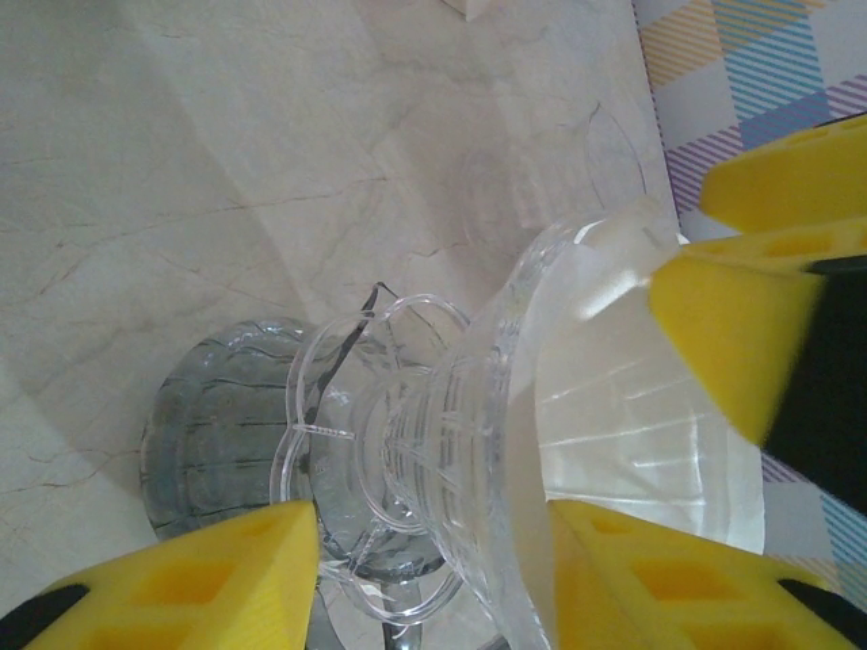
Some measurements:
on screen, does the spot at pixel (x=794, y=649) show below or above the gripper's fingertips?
Below.

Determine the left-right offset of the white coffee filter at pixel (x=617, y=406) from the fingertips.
Right: 5.1 cm.

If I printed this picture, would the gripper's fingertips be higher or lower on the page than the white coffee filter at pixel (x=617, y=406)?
Lower.

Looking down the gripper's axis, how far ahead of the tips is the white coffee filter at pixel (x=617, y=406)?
5.1 cm.

